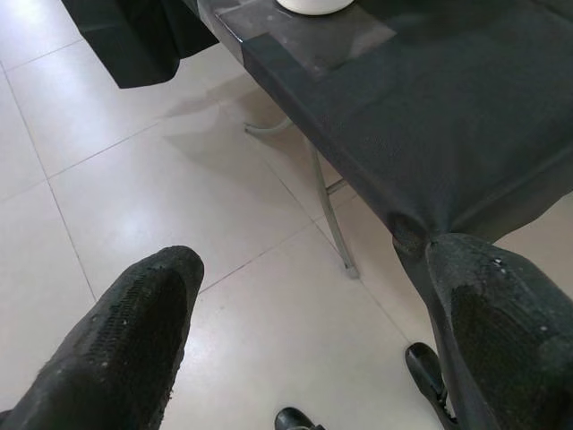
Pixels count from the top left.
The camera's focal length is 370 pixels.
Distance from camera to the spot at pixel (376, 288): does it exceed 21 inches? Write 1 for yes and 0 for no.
1
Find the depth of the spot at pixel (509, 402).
2.6 inches
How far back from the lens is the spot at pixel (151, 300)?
2.9 inches
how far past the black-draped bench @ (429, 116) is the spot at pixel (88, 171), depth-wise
33.7 inches
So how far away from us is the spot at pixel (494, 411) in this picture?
2.7 inches
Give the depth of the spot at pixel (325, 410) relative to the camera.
30.2 inches
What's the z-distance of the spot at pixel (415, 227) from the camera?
8.1 inches
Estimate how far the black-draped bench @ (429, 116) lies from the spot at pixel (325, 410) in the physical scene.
28.1 inches
